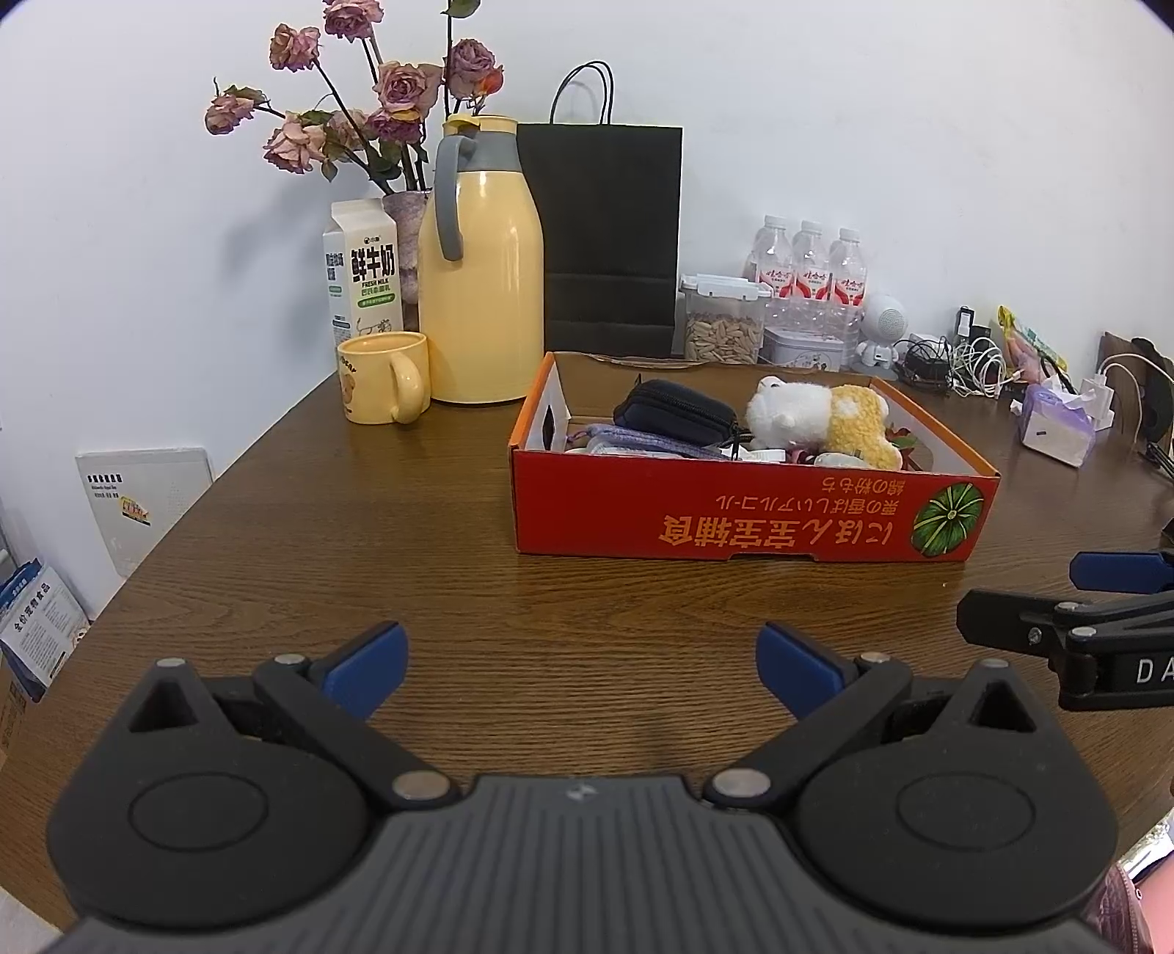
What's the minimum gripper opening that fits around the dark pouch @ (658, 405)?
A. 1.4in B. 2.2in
A. 1.4in
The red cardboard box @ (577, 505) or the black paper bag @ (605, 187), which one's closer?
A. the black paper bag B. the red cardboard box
B. the red cardboard box
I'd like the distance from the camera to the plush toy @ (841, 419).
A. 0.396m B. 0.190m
A. 0.396m
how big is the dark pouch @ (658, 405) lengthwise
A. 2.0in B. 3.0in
B. 3.0in
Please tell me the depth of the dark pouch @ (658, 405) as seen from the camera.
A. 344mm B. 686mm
A. 344mm
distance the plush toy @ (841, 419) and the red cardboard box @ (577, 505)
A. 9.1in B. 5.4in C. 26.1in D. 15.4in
A. 9.1in
